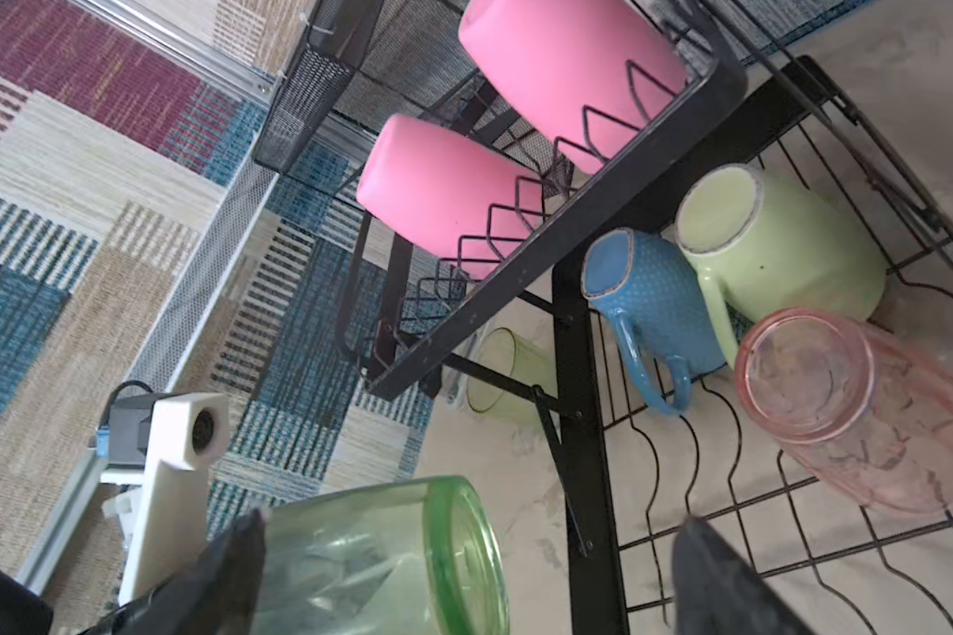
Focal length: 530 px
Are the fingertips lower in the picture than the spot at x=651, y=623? No.
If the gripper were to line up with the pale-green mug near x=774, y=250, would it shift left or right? Looks like right.
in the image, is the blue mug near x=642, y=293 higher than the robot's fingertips Yes.
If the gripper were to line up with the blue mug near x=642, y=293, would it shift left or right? Looks like right.
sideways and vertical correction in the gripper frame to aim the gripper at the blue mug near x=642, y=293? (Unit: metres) To center the blue mug near x=642, y=293 on the tool axis, the gripper moves 0.12 metres to the right and 0.11 metres down.
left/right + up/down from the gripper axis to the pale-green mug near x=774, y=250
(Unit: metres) Go 0.17 metres to the right and 0.05 metres down.
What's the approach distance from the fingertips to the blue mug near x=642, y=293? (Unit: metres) About 0.26 metres.
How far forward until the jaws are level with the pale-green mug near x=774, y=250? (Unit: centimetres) 20 centimetres or so.
